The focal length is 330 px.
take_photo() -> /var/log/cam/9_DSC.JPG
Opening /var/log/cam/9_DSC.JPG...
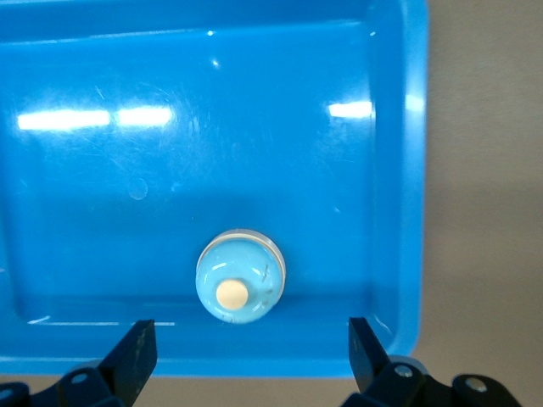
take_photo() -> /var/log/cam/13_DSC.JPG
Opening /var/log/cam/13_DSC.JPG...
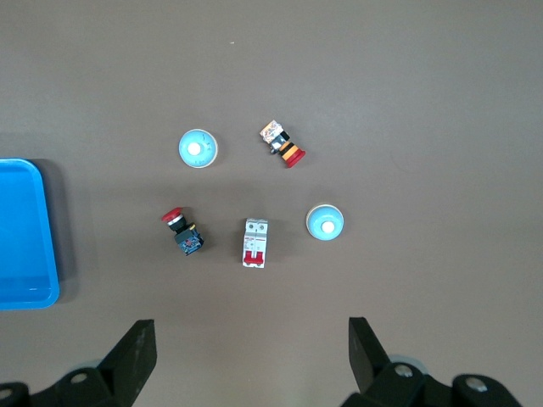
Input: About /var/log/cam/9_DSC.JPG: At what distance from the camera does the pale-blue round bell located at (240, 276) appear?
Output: 21 cm
